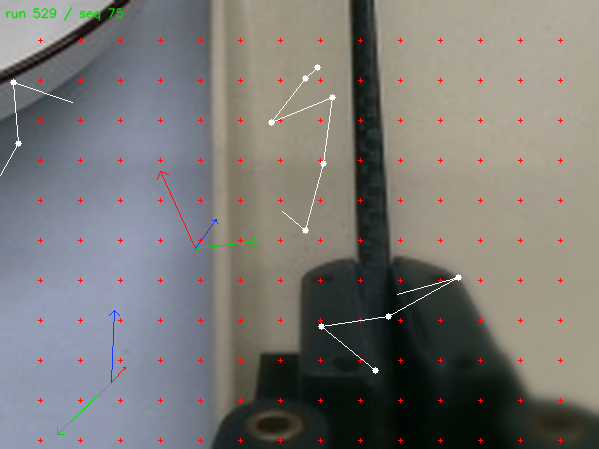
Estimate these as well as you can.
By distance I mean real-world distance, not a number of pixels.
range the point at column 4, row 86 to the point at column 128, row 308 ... 4 cm
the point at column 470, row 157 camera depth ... 15 cm
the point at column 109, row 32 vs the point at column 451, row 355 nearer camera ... the point at column 451, row 355
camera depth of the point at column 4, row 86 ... 11 cm
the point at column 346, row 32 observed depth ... 17 cm
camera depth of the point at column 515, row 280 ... 13 cm
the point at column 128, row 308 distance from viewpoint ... 12 cm
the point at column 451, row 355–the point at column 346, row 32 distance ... 12 cm
